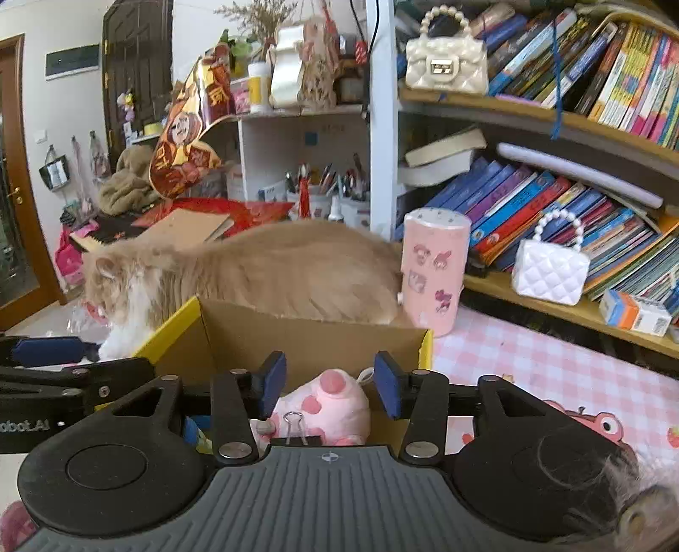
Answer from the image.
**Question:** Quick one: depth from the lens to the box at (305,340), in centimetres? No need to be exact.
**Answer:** 29

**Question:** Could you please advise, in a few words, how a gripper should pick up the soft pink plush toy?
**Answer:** Grip it gently around its body.

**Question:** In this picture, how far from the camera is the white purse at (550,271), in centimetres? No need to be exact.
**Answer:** 40

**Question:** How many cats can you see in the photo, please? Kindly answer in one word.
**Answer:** One

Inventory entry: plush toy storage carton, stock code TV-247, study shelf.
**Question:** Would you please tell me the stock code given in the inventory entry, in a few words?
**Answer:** The stock code is TV-247.

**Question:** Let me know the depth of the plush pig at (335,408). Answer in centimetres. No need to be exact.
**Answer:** 24

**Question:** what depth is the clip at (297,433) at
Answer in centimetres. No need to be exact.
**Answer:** 23

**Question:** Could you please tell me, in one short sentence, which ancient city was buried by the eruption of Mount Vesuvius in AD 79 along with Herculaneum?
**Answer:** Pompeii was buried by that eruption.

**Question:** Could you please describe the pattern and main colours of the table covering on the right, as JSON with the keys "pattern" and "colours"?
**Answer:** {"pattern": "checked", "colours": ["pink", "white"]}

